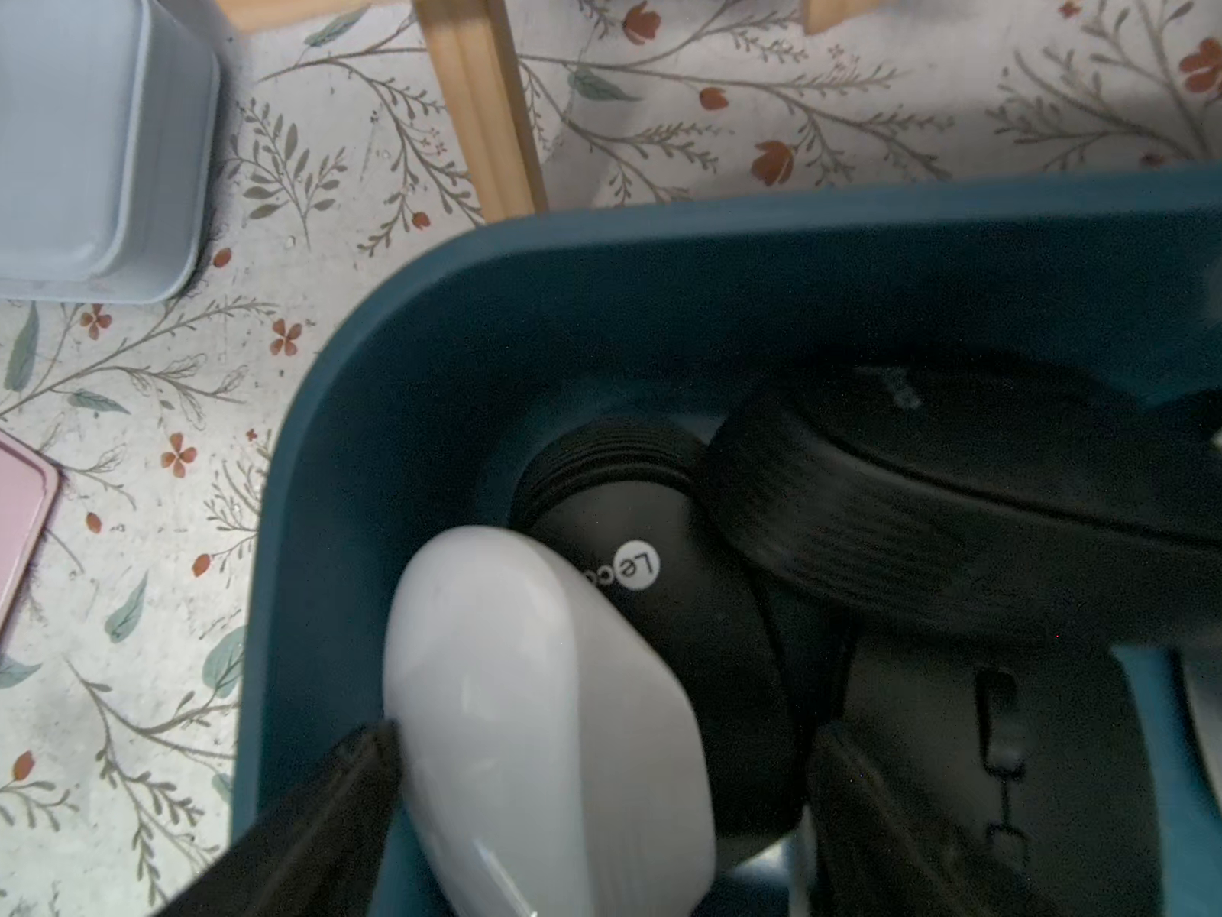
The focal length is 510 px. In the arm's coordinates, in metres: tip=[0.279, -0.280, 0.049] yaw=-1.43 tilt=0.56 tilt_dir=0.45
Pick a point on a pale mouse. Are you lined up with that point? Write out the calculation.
Pale mouse: pixel (546, 714)
Going straight down, the gripper lands at: (597, 749)
Gap right in the picture ~ -0.005 m
Gap up in the picture ~ 0.012 m
Picture right, in the arm's axes = (cos(yaw), sin(yaw)) = (cos(-1.43), sin(-1.43)) = (0.140, -0.990)
Picture up, in the arm's axes = (-sin(yaw), cos(yaw)) = (0.990, 0.140)
Move = gap right * picture right + gap up * picture up = -0.005 * (0.140, -0.990) + 0.012 * (0.990, 0.140) = (0.011, 0.007) m
Target = tip + move = (0.279, -0.280) + (0.011, 0.007) = (0.290, -0.273) m
Distance to move = sqrt(0.011**2 + 0.007**2) = 0.013 m
Lined up (within 0.02 m)? 0.013 < 0.02, so yes
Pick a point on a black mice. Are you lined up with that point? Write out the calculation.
Black mice: pixel (698, 611)
Going straight down, the gripper lands at: (597, 749)
Gap right in the picture ~ 0.018 m
Gap up in the picture ~ 0.022 m
Picture right, in the arm's axes = (cos(yaw), sin(yaw)) = (cos(-1.43), sin(-1.43)) = (0.140, -0.990)
Picture up, in the arm's axes = (-sin(yaw), cos(yaw)) = (0.990, 0.140)
Move = gap right * picture right + gap up * picture up = 0.018 * (0.140, -0.990) + 0.022 * (0.990, 0.140) = (0.024, -0.015) m
Target = tip + move = (0.279, -0.280) + (0.024, -0.015) = (0.303, -0.295) m
Distance to move = sqrt(0.024**2 + (-0.015)**2) = 0.028 m
Lined up (within 0.02 m)? 0.028 >= 0.02, so no
